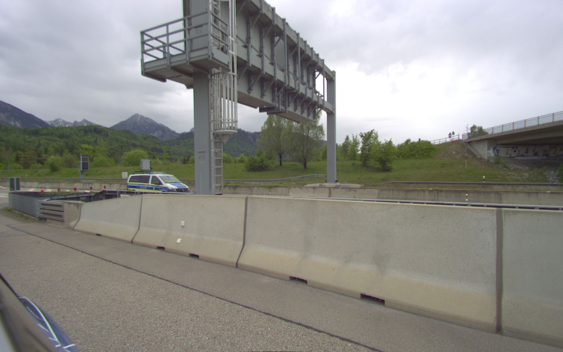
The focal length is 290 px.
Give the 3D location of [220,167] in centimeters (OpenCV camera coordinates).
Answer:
(-187, -26, 971)

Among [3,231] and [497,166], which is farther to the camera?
[497,166]

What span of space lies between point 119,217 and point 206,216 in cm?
348

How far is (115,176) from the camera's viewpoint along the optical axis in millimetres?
66977

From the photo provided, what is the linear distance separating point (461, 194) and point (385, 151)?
3142 cm

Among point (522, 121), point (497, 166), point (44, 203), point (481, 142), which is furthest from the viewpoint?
point (481, 142)

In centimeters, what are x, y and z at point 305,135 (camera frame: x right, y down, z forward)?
(477, -646, 4908)

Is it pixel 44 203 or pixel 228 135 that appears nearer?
pixel 228 135

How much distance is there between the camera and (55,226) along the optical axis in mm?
10220

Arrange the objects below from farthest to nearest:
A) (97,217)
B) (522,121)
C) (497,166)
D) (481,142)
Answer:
(481,142) → (497,166) → (522,121) → (97,217)

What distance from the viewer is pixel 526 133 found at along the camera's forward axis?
43574 millimetres

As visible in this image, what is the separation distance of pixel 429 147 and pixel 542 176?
21.0 m

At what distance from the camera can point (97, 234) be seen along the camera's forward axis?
26.3ft

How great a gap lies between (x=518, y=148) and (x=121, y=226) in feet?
205

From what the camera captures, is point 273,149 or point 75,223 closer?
point 75,223

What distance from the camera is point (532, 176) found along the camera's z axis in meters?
38.3

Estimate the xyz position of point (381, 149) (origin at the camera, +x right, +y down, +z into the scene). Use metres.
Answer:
(17.96, -4.28, 50.25)

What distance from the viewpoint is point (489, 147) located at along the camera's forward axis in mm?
51909

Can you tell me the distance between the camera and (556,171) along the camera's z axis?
38.1 metres

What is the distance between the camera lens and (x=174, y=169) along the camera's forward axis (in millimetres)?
66909

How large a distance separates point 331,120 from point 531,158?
1846 inches

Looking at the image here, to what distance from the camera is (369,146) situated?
51.9 metres

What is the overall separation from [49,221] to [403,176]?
132 feet
